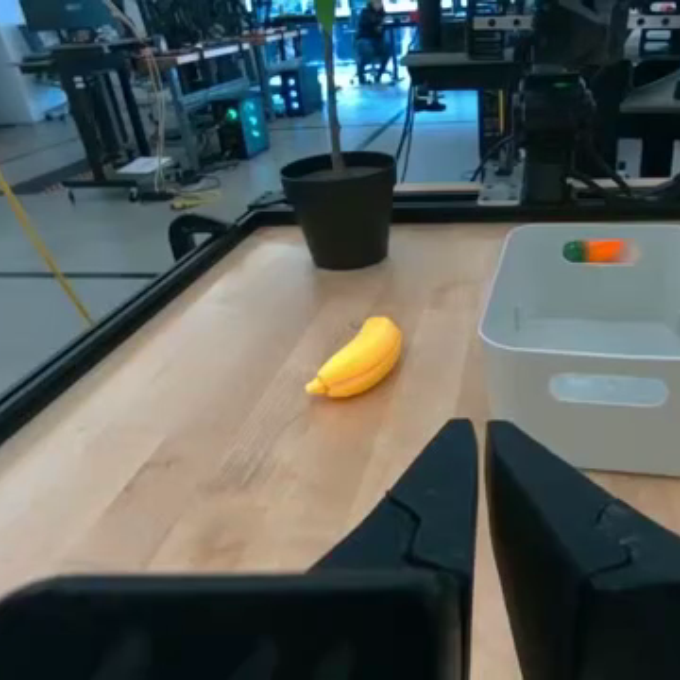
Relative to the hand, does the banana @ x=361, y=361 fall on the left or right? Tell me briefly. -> Measured against the claw, the banana @ x=361, y=361 lies left.
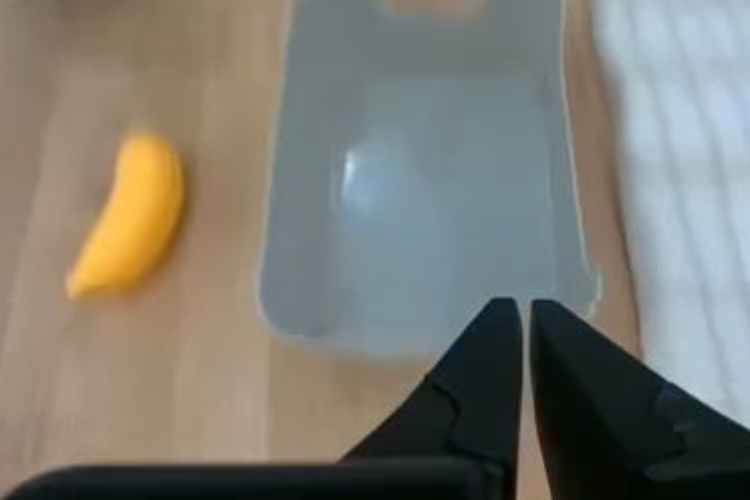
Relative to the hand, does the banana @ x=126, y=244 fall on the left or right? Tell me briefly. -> Measured against the claw, the banana @ x=126, y=244 lies left.
